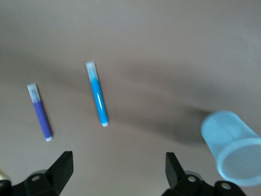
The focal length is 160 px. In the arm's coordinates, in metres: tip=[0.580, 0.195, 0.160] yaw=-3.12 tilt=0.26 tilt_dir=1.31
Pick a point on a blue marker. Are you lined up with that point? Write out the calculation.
Blue marker: at (97, 93)
Where the gripper would land: (131, 99)
Gap right in the picture ≈ -0.064 m
Gap up in the picture ≈ 0.014 m
Picture right, in the arm's axes = (cos(yaw), sin(yaw)) = (cos(-3.12), sin(-3.12)) = (-1.000, -0.022)
Picture up, in the arm's axes = (-sin(yaw), cos(yaw)) = (0.022, -1.000)
Move = gap right × picture right + gap up × picture up = -0.064 × (-1.000, -0.022) + 0.014 × (0.022, -1.000) = (0.064, -0.013) m
Goal = tip + move = (0.580, 0.195) + (0.064, -0.013) = (0.644, 0.182) m
Length of the move = √(0.064² + (-0.013)²) = 0.065 m
Lined up (within 0.02 m)? 0.065 ≥ 0.02, so no
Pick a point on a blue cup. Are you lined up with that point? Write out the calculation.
Blue cup: at (234, 149)
Where the gripper would land: (131, 99)
Gap right in the picture ≈ 0.162 m
Gap up in the picture ≈ -0.042 m
Picture right, in the arm's axes = (cos(yaw), sin(yaw)) = (cos(-3.12), sin(-3.12)) = (-1.000, -0.022)
Picture up, in the arm's axes = (-sin(yaw), cos(yaw)) = (0.022, -1.000)
Move = gap right × picture right + gap up × picture up = 0.162 × (-1.000, -0.022) + (-0.042) × (0.022, -1.000) = (-0.163, 0.038) m
Goal = tip + move = (0.580, 0.195) + (-0.163, 0.038) = (0.417, 0.233) m
Length of the move = √((-0.163)² + 0.038²) = 0.167 m
Lined up (within 0.02 m)? 0.167 ≥ 0.02, so no
